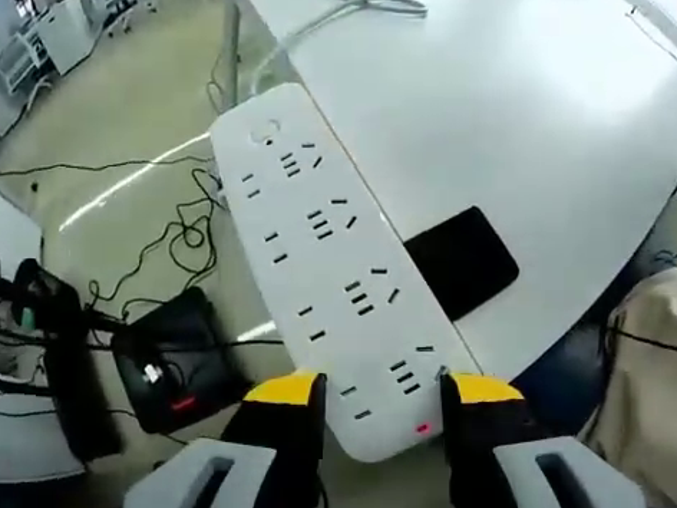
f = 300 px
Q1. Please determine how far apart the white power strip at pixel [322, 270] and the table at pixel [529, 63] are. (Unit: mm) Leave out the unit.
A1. 302

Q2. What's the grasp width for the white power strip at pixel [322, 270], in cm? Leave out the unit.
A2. 7.2

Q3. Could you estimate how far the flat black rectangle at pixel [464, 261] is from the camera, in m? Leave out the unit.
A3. 0.160

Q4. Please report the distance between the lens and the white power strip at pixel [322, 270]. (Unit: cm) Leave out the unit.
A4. 14.0

